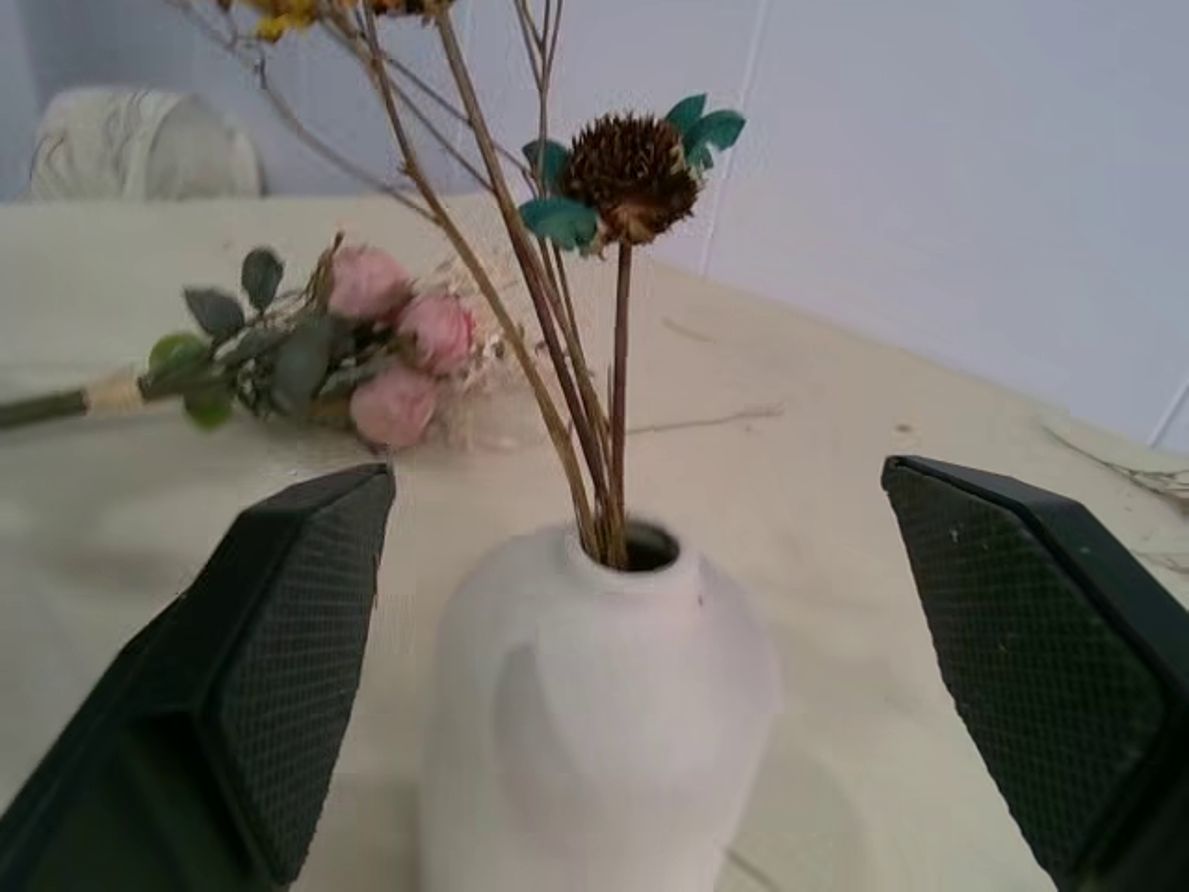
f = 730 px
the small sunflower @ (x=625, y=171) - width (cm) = 2
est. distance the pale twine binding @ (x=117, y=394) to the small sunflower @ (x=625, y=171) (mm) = 268
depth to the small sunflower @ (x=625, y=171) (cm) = 13
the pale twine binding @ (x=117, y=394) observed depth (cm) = 30
